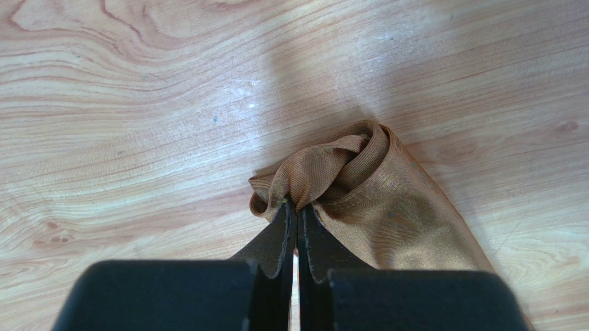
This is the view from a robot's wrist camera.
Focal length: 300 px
For this image, is pixel (385, 168) less than 8.9 in away from the camera? Reply YES or NO.
Answer: YES
For this image, is pixel (37, 276) less than 4 in away from the camera? Reply YES or NO.
Answer: NO
For this image, is pixel (257, 42) less than 7 in away from the camera? Reply YES or NO.
Answer: YES
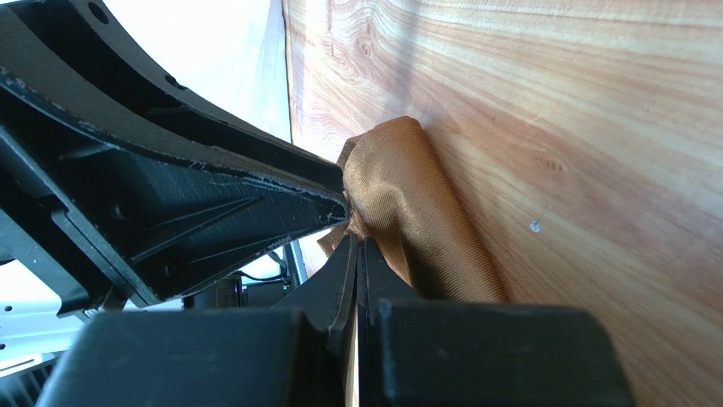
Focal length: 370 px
For this image, is pixel (25, 163) less than 9 in away from the camera? Reply YES or NO.
Answer: YES
For this image, is pixel (468, 53) less than 9 in away from the camera? Reply YES or NO.
Answer: YES
For this image, is pixel (286, 200) less than 13 in away from the camera? Reply YES or NO.
Answer: YES
